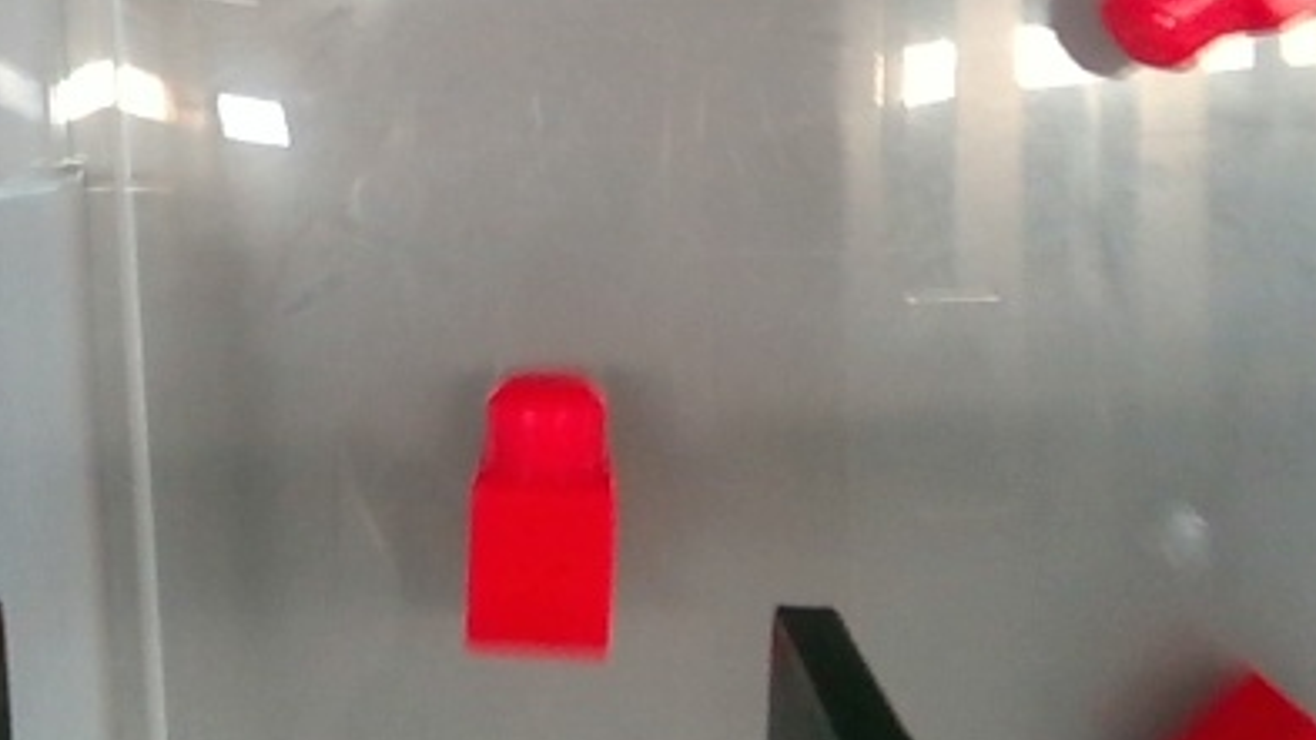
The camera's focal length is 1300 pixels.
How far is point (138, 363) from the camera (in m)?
0.315
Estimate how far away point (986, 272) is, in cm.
29.6
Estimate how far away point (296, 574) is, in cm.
31.3
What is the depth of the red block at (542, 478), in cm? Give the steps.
Real size ≈ 6.0 cm
Opposite edges: (542, 370), (542, 654)
Size in the image = 654 - 370 = 284 px
Depth = focal length * real size / size in the image = 1300 * 6.0 / 284 = 27.5 cm
